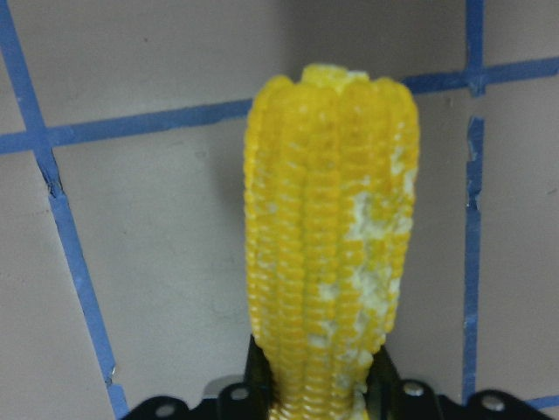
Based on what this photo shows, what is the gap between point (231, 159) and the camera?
207 millimetres

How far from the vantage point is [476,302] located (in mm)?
249

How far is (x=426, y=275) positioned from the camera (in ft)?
0.786

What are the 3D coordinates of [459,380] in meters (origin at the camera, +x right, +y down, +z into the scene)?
(0.113, 0.112, 0.267)

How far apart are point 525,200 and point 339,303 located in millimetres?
155

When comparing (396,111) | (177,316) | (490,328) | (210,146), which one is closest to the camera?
(396,111)

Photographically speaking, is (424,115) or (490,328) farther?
(490,328)

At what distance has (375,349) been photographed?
14.2cm

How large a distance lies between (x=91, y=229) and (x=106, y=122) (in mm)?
57

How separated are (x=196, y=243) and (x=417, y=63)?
0.146 metres

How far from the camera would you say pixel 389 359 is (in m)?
0.136

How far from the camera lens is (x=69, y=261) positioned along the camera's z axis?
0.715 feet

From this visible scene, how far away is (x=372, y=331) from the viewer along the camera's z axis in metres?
0.138

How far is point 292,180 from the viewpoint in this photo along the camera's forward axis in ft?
0.402

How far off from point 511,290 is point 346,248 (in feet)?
0.566

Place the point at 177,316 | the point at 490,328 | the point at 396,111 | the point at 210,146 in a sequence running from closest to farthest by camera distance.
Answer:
1. the point at 396,111
2. the point at 210,146
3. the point at 177,316
4. the point at 490,328

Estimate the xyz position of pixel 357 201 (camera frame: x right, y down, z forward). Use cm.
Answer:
(2.1, -0.2, 12.3)

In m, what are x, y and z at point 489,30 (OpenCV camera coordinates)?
(0.098, -0.087, 0.197)

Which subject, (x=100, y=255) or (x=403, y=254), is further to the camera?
(x=100, y=255)

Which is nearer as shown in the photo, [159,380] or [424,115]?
[424,115]

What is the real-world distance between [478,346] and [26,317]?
0.885 feet

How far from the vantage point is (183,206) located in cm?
21.4

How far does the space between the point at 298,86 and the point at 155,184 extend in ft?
0.372
